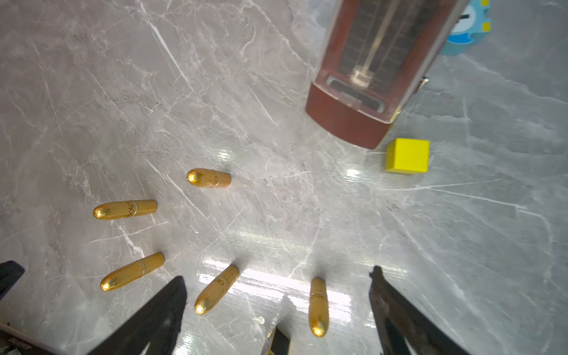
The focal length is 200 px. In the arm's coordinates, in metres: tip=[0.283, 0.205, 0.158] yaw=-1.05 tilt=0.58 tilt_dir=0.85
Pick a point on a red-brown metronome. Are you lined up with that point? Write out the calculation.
Red-brown metronome: at (353, 123)
Spot straight below the gripper: (304, 230)
Error right in the picture ~ 0.051 m
Error up in the picture ~ 0.105 m
Picture right, in the arm's axes = (cos(yaw), sin(yaw)) = (cos(-1.05), sin(-1.05)) = (0.498, -0.867)
Picture up, in the arm's axes = (-sin(yaw), cos(yaw)) = (0.867, 0.498)
Move = error right * picture right + error up * picture up = 0.051 * (0.498, -0.867) + 0.105 * (0.867, 0.498) = (0.116, 0.008) m
Target = tip + move = (0.283, 0.205) + (0.116, 0.008) = (0.399, 0.213) m
Length of the move = sqrt(0.116**2 + 0.008**2) = 0.116 m
Lined up (within 0.02 m)? 0.116 >= 0.02, so no
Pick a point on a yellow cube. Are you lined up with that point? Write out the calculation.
Yellow cube: at (407, 155)
Spot straight below the gripper: (304, 230)
Error right in the picture ~ 0.102 m
Error up in the picture ~ 0.076 m
Picture right, in the arm's axes = (cos(yaw), sin(yaw)) = (cos(-1.05), sin(-1.05)) = (0.498, -0.867)
Picture up, in the arm's axes = (-sin(yaw), cos(yaw)) = (0.867, 0.498)
Move = error right * picture right + error up * picture up = 0.102 * (0.498, -0.867) + 0.076 * (0.867, 0.498) = (0.117, -0.051) m
Target = tip + move = (0.283, 0.205) + (0.117, -0.051) = (0.400, 0.154) m
Length of the move = sqrt(0.117**2 + (-0.051)**2) = 0.128 m
Lined up (within 0.02 m)? 0.128 >= 0.02, so no
